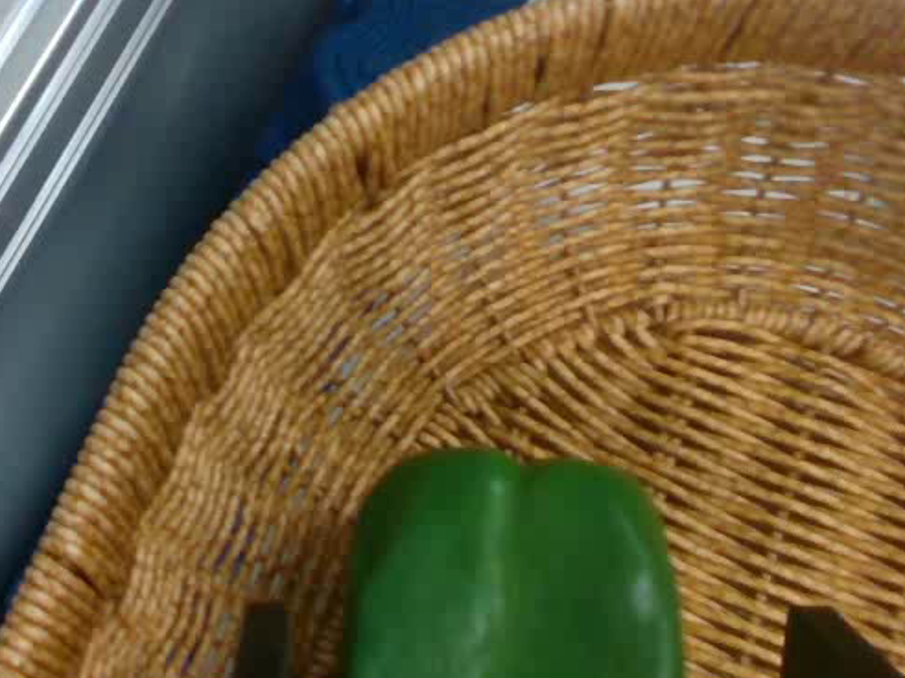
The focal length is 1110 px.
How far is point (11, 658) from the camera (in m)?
0.203
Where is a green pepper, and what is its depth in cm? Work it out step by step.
Pixel: (518, 631)
Edges: (343, 633), (682, 633)
Size in the image = 682 - 343 = 339 px
Actual size: about 6.1 cm
Distance = focal length * actual size / size in the image = 1110 * 6.1 / 339 = 20.0 cm
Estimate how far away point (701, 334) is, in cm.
27.9
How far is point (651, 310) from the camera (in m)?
0.280
